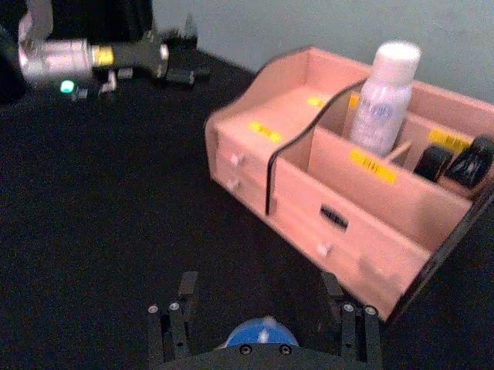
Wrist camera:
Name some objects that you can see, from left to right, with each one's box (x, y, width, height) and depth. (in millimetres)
1. pink wooden desk organizer: [205, 49, 289, 271], 313 mm
2. blue round object: [225, 317, 74, 30], 218 mm
3. white bottle: [350, 41, 71, 115], 268 mm

